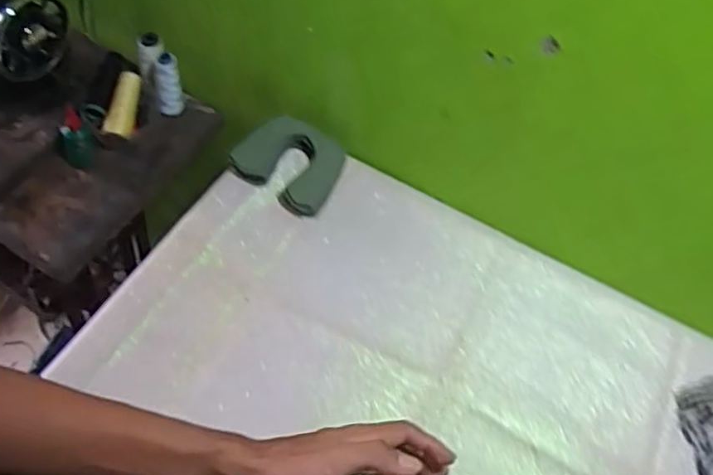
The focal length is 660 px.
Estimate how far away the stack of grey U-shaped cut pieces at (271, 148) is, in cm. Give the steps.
Edges: (238, 143), (325, 203)
Physical size: about 16.6 cm
Size in the image = sqrt((325 - 238)^2 + (203 - 143)^2) = 106 px
Distance from the camera = focal length * physical size / size in the image = 660 * 16.6 / 106 = 103.4 cm
